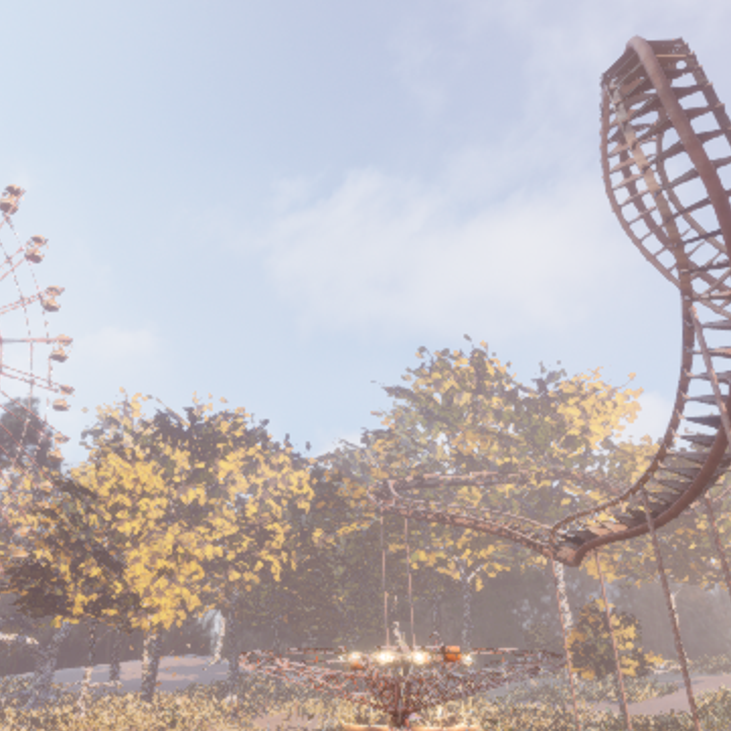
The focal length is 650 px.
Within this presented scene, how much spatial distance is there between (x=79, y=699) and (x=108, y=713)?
13.2m

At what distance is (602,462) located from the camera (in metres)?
79.3

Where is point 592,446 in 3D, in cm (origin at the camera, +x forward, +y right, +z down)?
(7833, 2568, 946)

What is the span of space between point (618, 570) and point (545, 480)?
13399 millimetres

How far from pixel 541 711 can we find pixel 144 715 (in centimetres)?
3246

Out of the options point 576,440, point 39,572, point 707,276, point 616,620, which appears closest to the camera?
point 707,276

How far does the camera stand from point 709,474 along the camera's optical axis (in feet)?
70.3

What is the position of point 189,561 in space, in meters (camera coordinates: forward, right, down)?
(47.24, -13.42, 14.75)

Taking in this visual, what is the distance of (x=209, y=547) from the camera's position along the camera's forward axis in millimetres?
63058

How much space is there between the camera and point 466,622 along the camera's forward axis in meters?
79.5

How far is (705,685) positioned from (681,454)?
152ft

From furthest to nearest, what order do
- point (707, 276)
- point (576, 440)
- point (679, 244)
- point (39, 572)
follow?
point (576, 440) → point (39, 572) → point (707, 276) → point (679, 244)

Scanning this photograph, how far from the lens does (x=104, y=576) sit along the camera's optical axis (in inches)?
1595

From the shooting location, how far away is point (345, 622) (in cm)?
7537

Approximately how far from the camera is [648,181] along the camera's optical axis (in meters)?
18.7

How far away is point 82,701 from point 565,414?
54.9 meters

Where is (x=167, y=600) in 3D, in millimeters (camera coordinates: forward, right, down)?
(44025, -14119, 16514)

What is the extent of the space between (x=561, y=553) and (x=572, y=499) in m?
39.6

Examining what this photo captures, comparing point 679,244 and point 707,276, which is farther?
point 707,276

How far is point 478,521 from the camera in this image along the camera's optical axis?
39.9m

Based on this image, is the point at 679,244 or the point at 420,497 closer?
the point at 679,244

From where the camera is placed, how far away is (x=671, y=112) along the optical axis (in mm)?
18071
